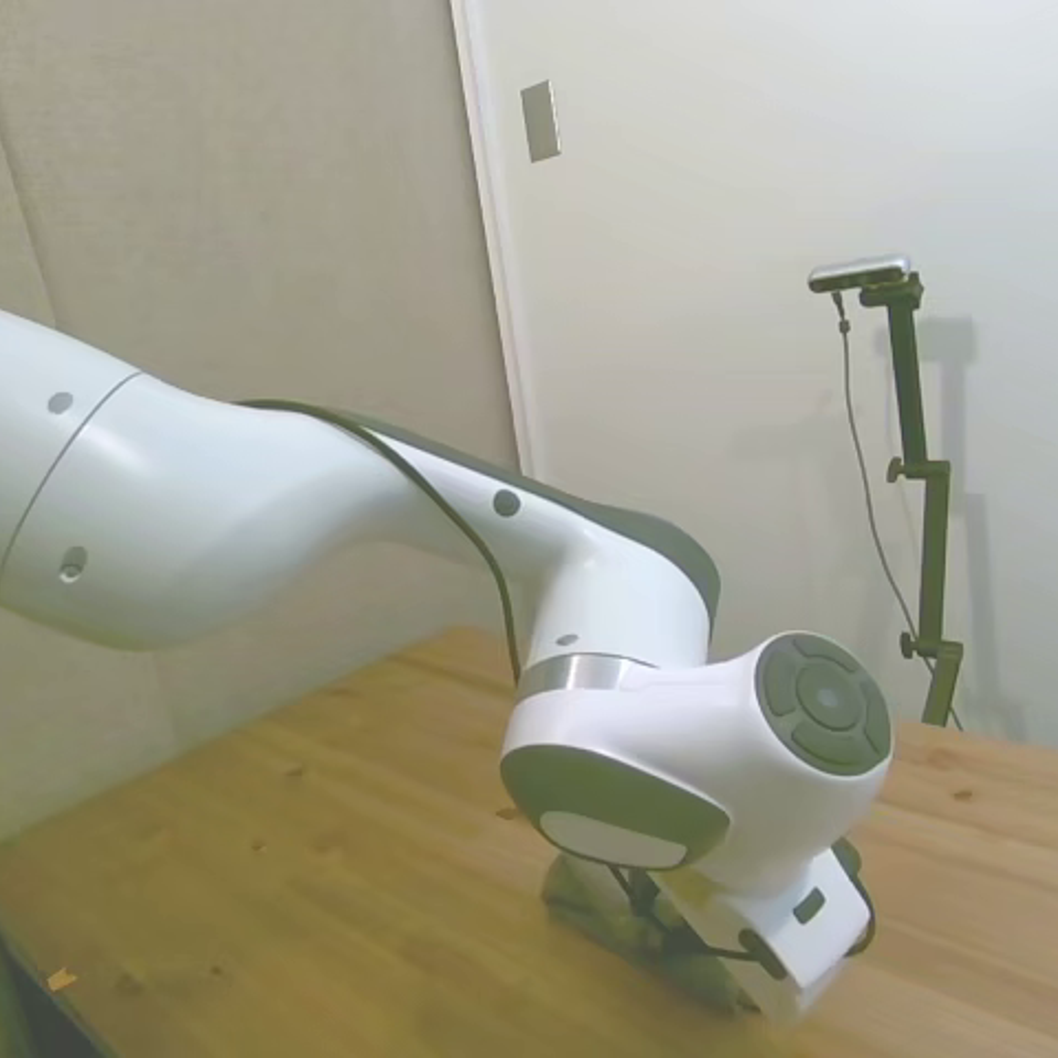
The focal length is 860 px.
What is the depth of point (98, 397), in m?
0.32
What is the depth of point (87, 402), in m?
0.32
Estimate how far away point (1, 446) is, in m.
0.30
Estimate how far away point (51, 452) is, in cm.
30.5
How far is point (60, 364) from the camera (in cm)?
32.1
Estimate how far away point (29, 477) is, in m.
0.30
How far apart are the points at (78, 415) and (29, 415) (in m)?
0.01
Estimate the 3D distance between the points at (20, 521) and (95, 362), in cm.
6.9
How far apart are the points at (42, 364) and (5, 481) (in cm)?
4.7
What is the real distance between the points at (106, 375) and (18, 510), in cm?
6.1
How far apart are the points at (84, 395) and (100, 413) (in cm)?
0.8
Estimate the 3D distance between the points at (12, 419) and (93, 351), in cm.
5.0
